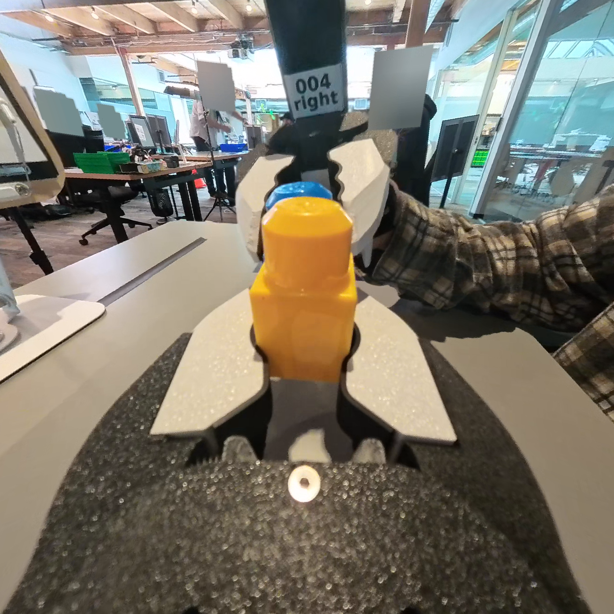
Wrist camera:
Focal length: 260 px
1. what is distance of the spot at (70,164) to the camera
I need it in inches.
94.2 inches.
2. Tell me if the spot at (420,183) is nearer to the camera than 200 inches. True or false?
True.
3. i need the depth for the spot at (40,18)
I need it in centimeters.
I'd estimate 493.7 centimeters.
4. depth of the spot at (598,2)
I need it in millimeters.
The depth is 2332 millimeters.
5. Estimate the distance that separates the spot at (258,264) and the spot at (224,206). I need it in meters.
Somewhere around 4.116 meters.
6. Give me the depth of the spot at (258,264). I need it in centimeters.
I'd say 50.2 centimeters.
